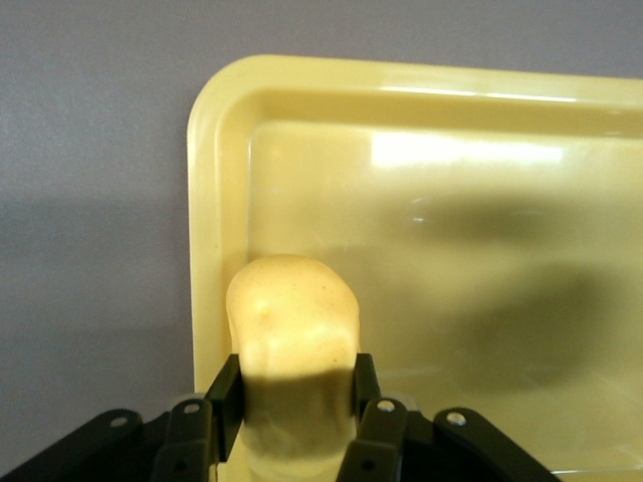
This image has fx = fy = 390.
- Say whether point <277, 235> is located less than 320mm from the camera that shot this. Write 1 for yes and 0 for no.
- 1
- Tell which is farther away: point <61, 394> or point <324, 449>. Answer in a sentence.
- My answer is point <61, 394>.
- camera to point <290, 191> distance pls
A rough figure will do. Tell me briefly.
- Roughly 206mm from the viewpoint.
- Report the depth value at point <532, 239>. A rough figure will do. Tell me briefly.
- Approximately 222mm.
